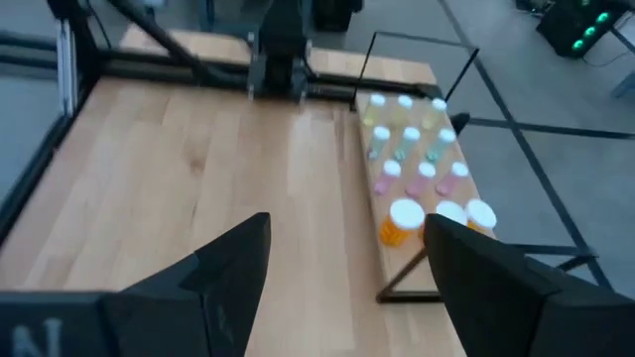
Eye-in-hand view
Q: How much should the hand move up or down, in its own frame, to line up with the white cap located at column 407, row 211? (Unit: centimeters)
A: down: 13.9
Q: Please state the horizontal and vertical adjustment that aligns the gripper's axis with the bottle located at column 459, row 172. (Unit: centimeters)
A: right: 21.2 and down: 11.3
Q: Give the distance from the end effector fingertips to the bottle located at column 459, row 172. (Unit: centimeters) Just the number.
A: 44.6
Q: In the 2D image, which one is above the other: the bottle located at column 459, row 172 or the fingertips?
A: the bottle located at column 459, row 172
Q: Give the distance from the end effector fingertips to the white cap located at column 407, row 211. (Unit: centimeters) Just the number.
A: 33.9
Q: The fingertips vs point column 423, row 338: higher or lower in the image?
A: higher
